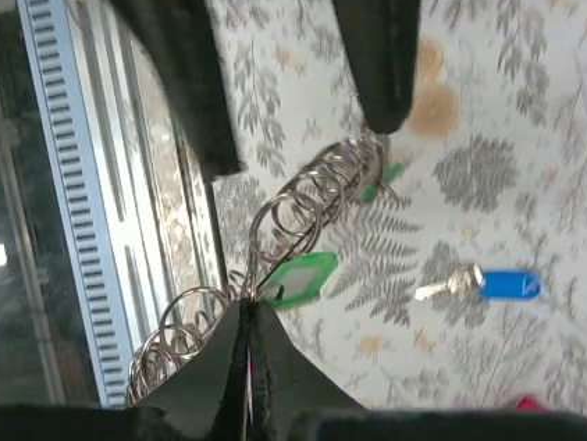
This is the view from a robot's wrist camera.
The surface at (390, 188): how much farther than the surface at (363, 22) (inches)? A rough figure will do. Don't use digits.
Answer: Fourteen inches
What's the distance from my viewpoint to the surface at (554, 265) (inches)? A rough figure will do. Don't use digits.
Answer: Seventeen inches
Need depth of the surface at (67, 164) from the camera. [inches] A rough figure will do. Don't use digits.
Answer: Eighteen inches
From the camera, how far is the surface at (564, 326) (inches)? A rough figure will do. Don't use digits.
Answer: Eighteen inches
